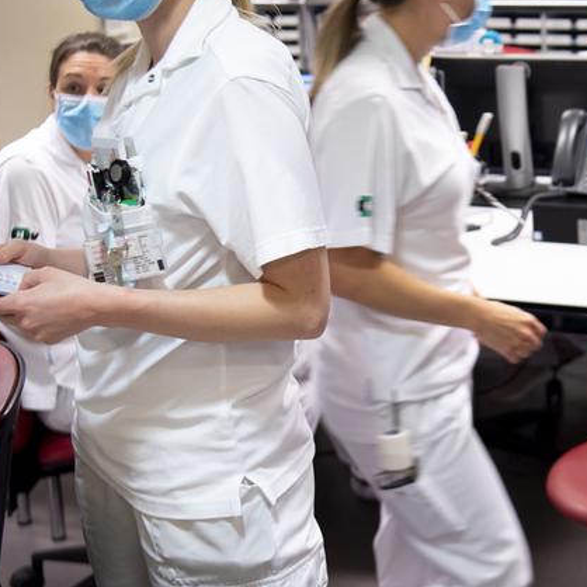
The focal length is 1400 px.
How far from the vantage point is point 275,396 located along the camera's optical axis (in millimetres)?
1638

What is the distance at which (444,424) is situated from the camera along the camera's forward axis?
2163 millimetres

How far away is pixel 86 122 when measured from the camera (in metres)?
3.07

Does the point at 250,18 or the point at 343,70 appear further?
the point at 343,70

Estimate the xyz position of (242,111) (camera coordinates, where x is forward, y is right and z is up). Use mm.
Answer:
(1509, -55, 196)

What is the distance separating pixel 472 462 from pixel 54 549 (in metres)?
1.43

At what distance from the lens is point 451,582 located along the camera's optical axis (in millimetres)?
2205

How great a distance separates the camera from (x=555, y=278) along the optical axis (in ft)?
10.4

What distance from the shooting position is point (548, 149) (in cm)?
395

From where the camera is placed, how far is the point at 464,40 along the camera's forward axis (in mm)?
2708

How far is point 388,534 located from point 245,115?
104cm

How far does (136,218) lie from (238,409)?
0.25 meters

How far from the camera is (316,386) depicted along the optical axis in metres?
2.29

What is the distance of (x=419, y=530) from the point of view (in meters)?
2.19

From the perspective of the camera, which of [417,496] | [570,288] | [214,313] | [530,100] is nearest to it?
[214,313]

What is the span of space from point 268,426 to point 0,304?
334 mm

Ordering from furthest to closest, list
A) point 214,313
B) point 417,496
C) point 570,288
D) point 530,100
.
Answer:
point 530,100, point 570,288, point 417,496, point 214,313

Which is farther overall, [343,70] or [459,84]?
[459,84]

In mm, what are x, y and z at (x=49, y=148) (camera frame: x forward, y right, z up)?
(3030, -526, 314)

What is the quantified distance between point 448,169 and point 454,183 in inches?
0.9

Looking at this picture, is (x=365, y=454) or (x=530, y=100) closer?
(x=365, y=454)

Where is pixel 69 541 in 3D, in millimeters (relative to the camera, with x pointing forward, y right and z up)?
(3514, -556, -615)

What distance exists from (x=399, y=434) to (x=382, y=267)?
0.85ft
